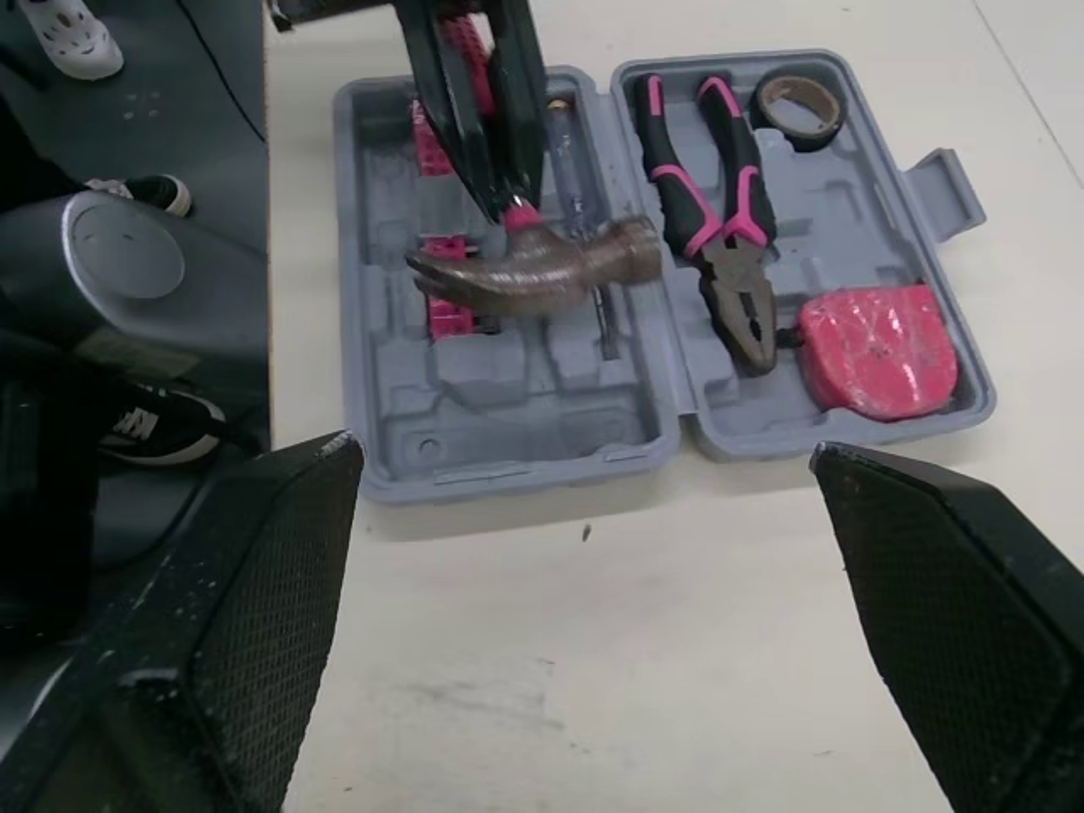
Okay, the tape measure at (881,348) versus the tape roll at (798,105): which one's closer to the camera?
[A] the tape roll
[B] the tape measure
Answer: [B]
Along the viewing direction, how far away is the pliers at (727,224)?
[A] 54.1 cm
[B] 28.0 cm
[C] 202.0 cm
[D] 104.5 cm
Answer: [B]
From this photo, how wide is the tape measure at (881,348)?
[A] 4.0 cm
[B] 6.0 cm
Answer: [B]
